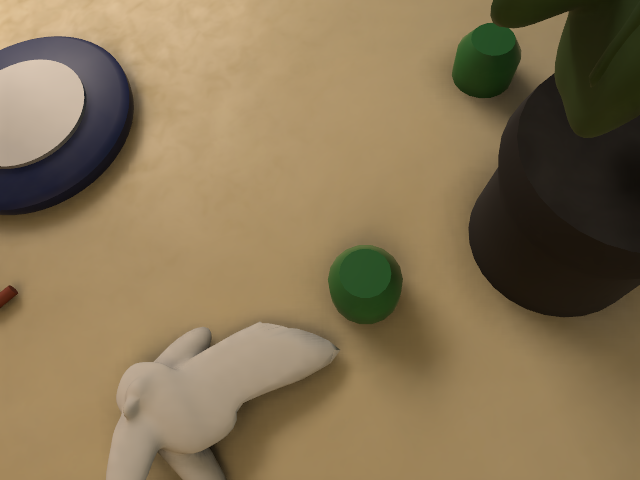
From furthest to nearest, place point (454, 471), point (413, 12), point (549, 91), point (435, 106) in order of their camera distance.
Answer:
point (413, 12)
point (435, 106)
point (454, 471)
point (549, 91)

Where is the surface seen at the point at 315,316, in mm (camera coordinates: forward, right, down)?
(446, -4, 72)

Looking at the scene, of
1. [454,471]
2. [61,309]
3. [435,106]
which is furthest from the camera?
[435,106]

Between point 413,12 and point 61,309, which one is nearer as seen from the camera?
point 61,309

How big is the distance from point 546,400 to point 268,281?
10.48 inches

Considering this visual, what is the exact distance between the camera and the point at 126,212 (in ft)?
1.661

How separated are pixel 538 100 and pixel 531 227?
0.295 feet

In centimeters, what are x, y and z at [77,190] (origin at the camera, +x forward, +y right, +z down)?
(51.5, -26.2, -5.4)

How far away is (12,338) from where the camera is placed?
46.4 cm

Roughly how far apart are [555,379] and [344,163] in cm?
28.4

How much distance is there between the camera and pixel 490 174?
485 mm

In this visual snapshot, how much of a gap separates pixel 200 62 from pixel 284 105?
0.126 m

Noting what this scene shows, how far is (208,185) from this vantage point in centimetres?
51.0

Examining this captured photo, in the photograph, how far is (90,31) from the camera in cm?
61.2

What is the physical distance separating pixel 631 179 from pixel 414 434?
0.833 ft

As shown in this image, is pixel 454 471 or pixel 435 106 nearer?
pixel 454 471

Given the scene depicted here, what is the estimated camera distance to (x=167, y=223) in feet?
1.630

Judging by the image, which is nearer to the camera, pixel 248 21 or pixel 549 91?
pixel 549 91

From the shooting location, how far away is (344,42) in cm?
56.8

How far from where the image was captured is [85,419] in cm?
42.9

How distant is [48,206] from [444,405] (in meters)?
0.450

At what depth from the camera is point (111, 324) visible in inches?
18.14

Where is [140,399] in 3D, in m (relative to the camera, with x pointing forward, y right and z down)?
(0.393, -0.148, 0.132)
